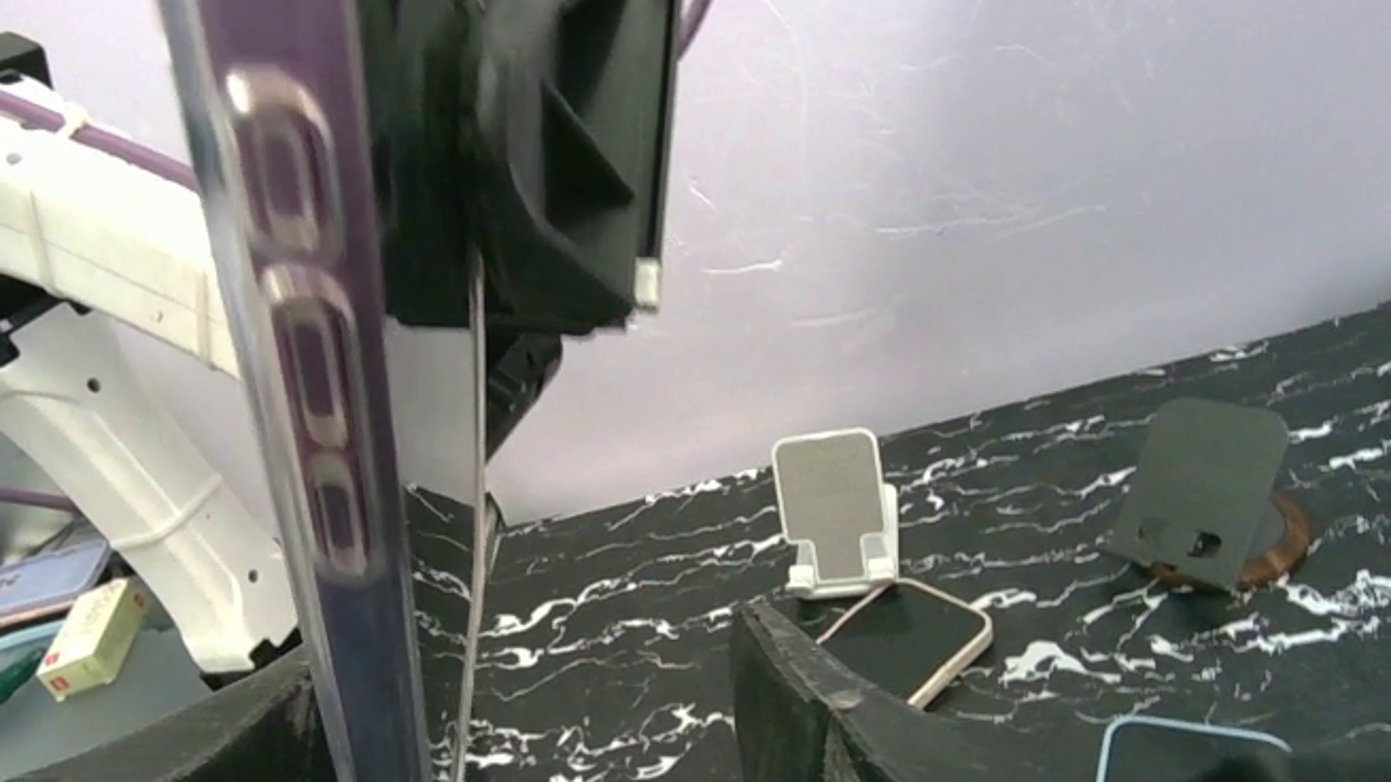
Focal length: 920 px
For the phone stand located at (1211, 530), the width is 0.096 meters.
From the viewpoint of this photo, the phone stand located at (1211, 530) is 0.497 meters away.
